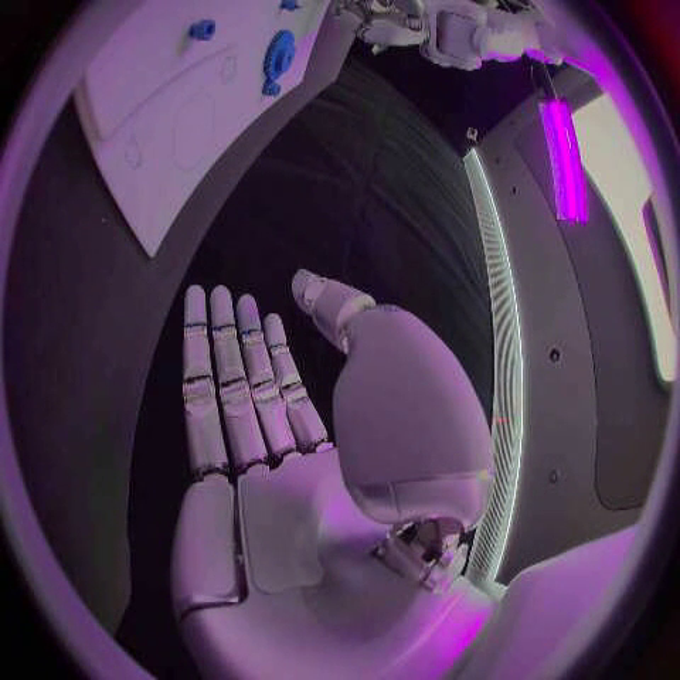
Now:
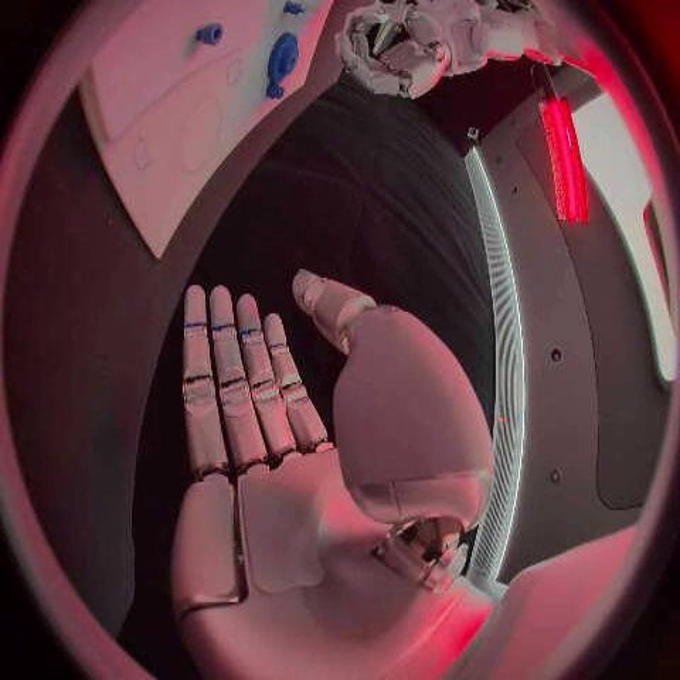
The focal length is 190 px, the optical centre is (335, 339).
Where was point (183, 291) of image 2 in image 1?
[180, 290]
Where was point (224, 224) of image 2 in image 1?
[220, 222]
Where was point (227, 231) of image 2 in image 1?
[223, 230]
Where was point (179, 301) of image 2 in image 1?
[174, 299]
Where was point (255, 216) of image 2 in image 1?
[252, 214]
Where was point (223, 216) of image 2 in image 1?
[219, 214]
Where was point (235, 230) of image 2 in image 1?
[231, 228]
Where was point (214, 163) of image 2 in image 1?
[210, 160]
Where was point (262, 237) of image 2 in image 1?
[259, 235]
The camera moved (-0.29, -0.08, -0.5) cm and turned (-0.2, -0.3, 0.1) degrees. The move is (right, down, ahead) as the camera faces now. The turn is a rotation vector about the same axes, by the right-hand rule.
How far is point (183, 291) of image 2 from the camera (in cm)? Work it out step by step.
In image 1: (180, 290)
Lens distortion: too large to triangulate
Depth ≈ 20.7 cm
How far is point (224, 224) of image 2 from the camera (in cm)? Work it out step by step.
In image 1: (220, 222)
Lens distortion: too large to triangulate
Depth ≈ 23.8 cm
